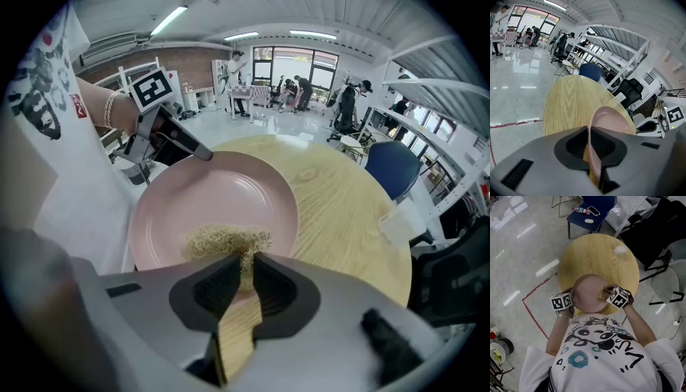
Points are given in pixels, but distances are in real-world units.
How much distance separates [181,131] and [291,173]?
0.733 feet

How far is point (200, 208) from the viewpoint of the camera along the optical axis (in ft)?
0.629

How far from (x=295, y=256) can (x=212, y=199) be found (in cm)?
16.3

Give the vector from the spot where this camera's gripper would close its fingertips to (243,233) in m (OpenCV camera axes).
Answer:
(0.003, -0.016, 0.003)

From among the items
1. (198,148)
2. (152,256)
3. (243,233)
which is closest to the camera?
(243,233)

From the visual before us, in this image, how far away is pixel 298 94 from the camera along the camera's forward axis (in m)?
2.927

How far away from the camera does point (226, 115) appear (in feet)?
9.387

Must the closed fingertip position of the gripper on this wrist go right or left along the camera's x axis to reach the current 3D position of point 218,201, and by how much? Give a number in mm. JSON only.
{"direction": "left", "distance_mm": 43}

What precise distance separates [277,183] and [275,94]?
5.391 meters

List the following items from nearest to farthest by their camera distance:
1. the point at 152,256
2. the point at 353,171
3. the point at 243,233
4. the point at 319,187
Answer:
the point at 243,233 → the point at 152,256 → the point at 319,187 → the point at 353,171

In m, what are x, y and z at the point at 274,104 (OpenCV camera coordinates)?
(1.039, -3.560, 3.758)

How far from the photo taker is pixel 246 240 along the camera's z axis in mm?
106

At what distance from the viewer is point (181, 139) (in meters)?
0.166

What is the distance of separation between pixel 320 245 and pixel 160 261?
237 mm

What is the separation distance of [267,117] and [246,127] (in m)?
0.984

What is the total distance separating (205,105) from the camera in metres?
3.856

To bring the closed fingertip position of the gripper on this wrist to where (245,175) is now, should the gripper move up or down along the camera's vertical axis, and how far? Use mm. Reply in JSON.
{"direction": "up", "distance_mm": 92}

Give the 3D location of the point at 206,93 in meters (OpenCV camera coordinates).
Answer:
(-1.564, -3.958, 3.439)

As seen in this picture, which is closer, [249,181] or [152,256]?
[152,256]

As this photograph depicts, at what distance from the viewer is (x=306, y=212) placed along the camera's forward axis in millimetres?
182

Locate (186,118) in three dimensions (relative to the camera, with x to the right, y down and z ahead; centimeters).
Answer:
(-189.1, -239.9, 297.8)

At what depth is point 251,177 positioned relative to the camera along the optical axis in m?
0.220

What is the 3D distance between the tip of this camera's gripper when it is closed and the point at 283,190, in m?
0.120

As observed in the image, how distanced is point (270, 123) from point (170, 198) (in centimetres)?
295.9

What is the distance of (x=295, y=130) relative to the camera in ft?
7.465

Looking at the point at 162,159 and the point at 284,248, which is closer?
the point at 284,248

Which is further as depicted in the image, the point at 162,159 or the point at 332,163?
the point at 332,163
